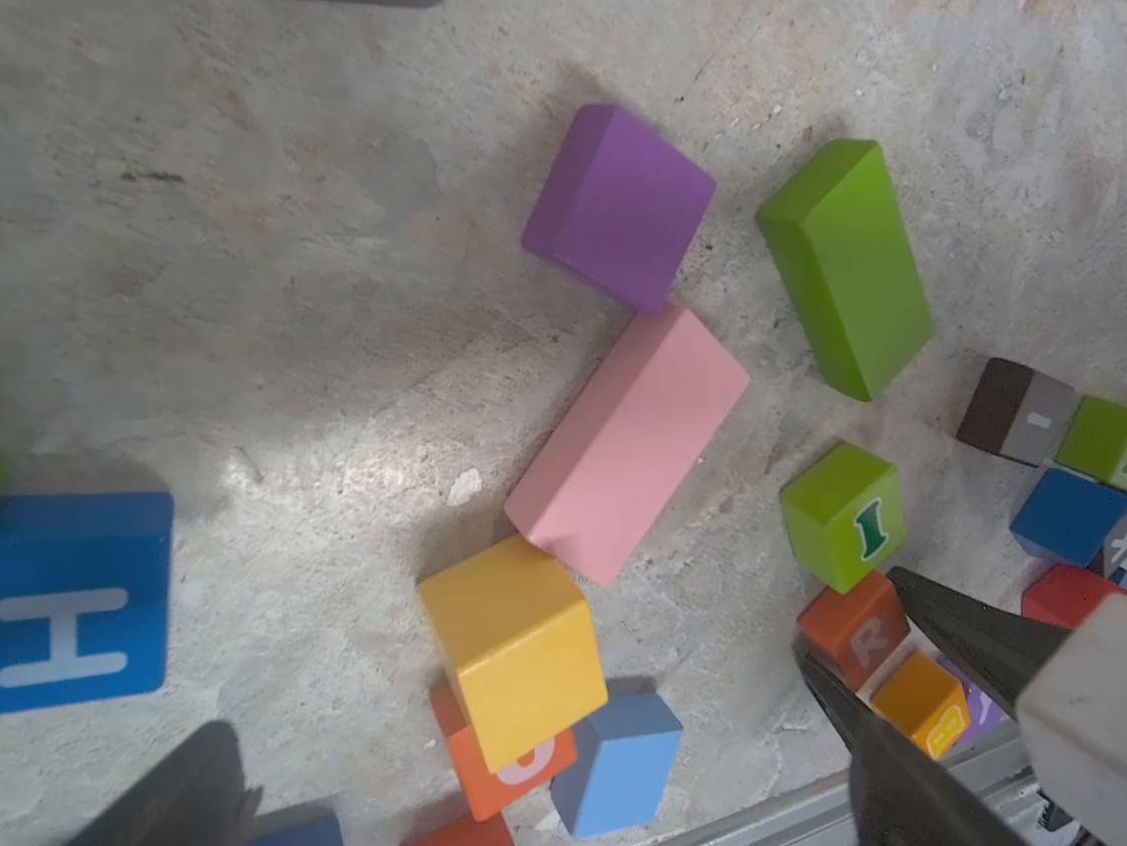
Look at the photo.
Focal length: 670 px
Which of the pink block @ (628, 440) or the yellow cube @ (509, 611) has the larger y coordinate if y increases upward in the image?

the pink block

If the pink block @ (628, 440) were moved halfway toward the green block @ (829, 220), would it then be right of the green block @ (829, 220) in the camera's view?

no

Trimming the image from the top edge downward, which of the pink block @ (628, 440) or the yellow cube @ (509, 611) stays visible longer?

the yellow cube

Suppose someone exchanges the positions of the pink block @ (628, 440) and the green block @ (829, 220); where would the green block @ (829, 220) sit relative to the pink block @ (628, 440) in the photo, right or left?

left

